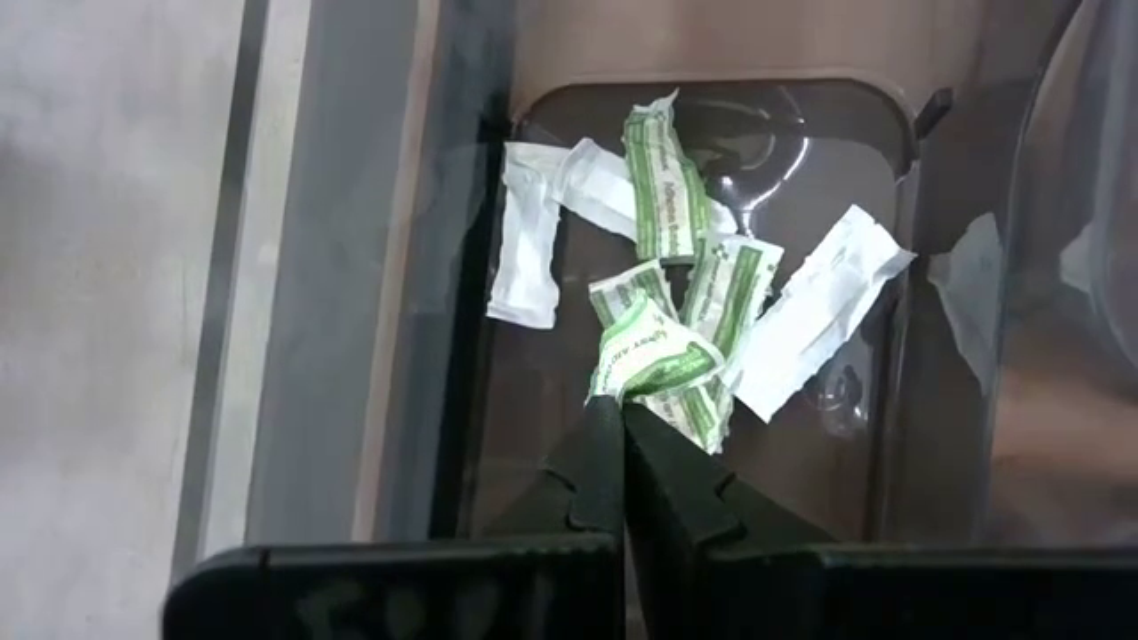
The white packet at (804, 328) is roughly 2 cm across.
The object referred to as the white packet at (804, 328) is roughly 6 cm long.
Looking through the camera, the greenish striped packet at (737, 265) is about 16 cm away.
